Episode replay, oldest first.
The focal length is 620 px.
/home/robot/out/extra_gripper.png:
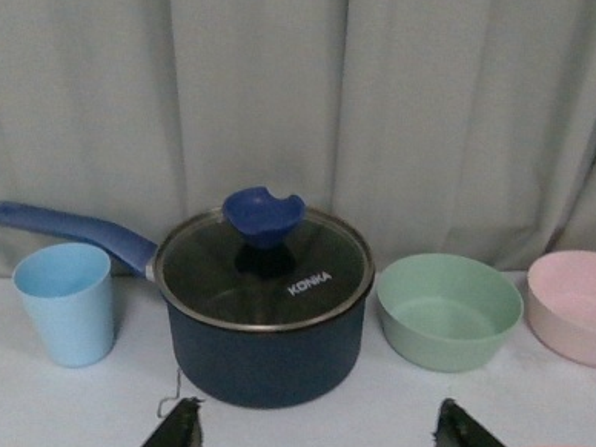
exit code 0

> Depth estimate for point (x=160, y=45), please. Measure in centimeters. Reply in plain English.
About 45.6 cm from the camera.
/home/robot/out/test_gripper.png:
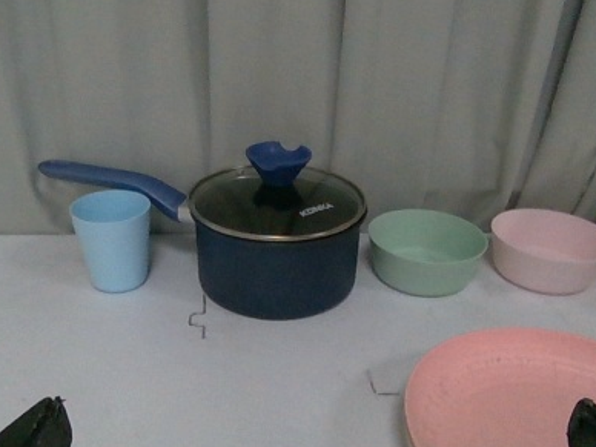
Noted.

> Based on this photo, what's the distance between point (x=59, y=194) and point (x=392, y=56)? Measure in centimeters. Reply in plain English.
Around 37.2 cm.
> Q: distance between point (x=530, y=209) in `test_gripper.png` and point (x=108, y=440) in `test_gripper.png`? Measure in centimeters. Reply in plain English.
~51.3 cm
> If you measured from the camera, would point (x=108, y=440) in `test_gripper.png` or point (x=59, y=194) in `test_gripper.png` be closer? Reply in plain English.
Going with point (x=108, y=440) in `test_gripper.png`.
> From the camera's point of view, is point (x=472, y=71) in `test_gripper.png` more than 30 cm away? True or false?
true
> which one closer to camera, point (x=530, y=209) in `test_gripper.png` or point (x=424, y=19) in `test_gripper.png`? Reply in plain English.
That would be point (x=424, y=19) in `test_gripper.png`.
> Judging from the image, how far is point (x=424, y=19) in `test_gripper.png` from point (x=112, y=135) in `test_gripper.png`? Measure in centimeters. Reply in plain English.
~31.8 cm
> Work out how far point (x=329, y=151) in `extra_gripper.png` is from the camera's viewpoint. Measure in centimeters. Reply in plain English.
Close to 50.8 cm.
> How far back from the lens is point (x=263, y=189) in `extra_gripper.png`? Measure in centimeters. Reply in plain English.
It's about 48.4 cm away.
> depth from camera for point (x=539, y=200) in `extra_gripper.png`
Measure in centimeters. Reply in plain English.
The depth is 55.6 cm.
